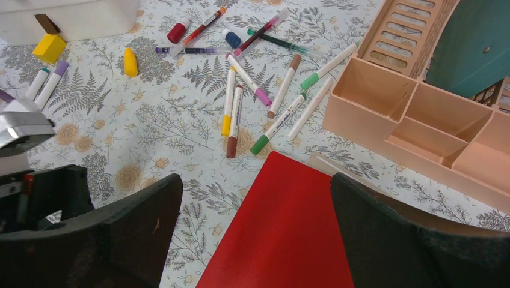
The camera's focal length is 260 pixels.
### If the photo were a map with north at the top, would the yellow bottle near (130,58) be north of the red folder?
Yes.

### If the arm slides the yellow bottle near (130,58) to the right in the image, does that move it toward or away from the red folder?
Toward.

### Someone meant to say 'the left one' of the yellow bottle near (130,58) and the red folder, as the camera sees them, but said 'the right one' by mistake. Which did they intend, the red folder or the yellow bottle near (130,58)?
The yellow bottle.

### If the two objects were slid sideways until they lined up along the camera's line of sight, which would block the other from view, the red folder or the yellow bottle near (130,58)?
The red folder.

### In 'the yellow bottle near (130,58) is ___ the camera than the red folder', which phrase, closer to or farther from, would make the sentence wrong?
Closer to.

